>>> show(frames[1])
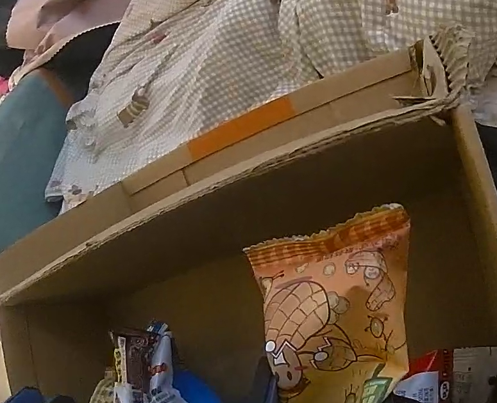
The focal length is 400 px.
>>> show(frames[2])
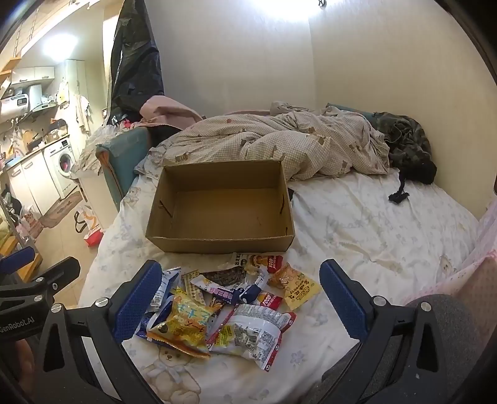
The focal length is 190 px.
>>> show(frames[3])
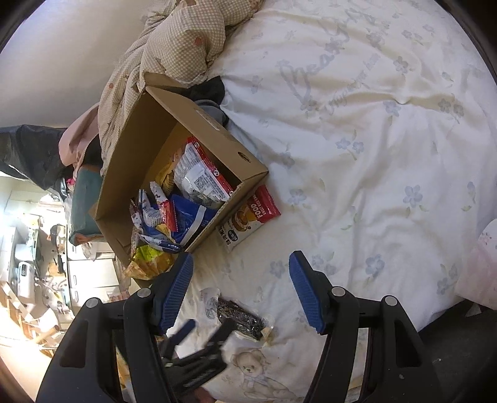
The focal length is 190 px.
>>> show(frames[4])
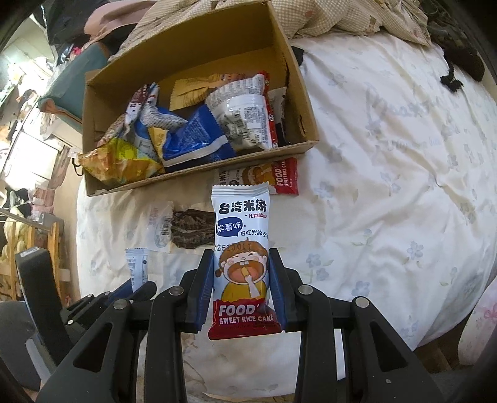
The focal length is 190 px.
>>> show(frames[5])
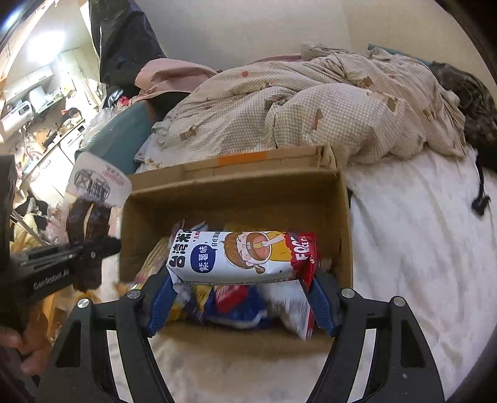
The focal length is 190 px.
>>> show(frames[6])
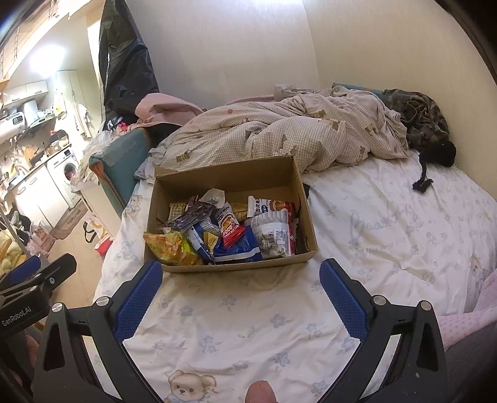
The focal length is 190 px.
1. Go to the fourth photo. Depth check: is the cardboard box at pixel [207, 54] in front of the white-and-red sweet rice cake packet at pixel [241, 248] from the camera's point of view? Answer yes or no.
No
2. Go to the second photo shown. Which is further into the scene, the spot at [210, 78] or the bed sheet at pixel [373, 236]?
The spot at [210, 78]
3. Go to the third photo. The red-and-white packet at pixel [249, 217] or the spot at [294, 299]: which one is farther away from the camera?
The red-and-white packet at pixel [249, 217]
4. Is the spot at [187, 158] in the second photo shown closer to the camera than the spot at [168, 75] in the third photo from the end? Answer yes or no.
No
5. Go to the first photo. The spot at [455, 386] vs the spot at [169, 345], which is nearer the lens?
The spot at [455, 386]
